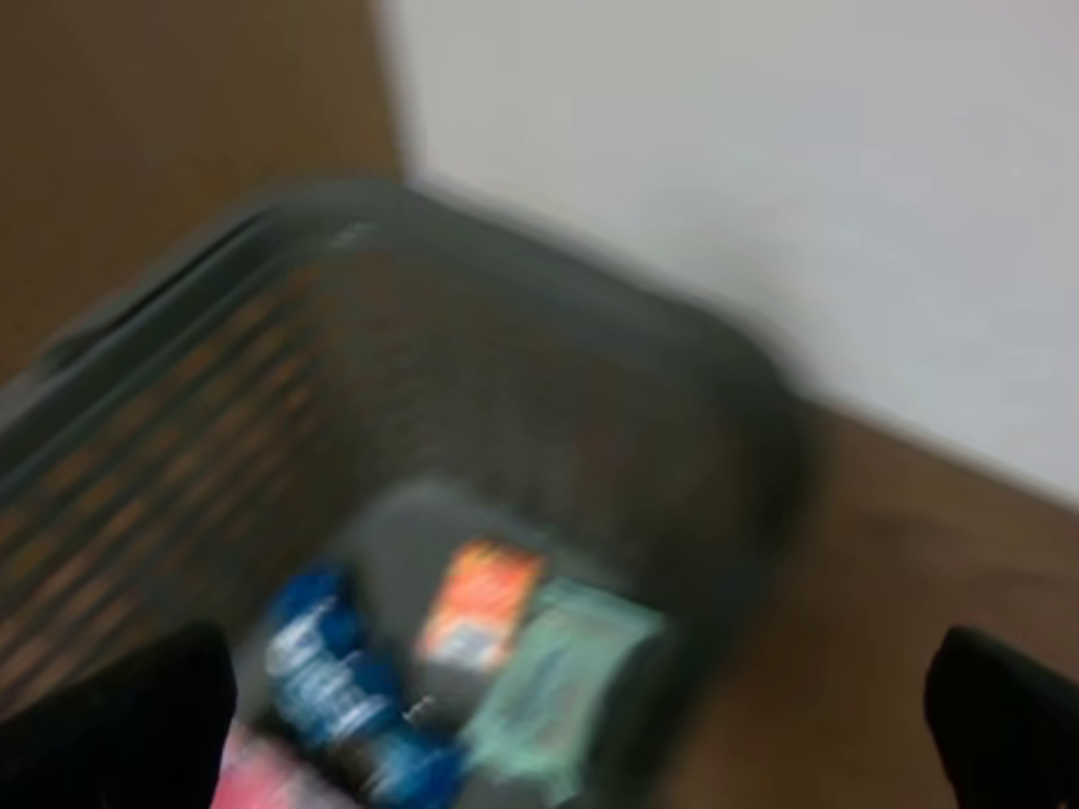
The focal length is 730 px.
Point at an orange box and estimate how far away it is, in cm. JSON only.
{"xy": [468, 632], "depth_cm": 46.6}
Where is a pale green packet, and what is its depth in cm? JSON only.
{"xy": [533, 722], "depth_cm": 42.7}
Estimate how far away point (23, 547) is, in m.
0.310
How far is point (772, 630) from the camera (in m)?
0.522
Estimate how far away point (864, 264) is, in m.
0.517
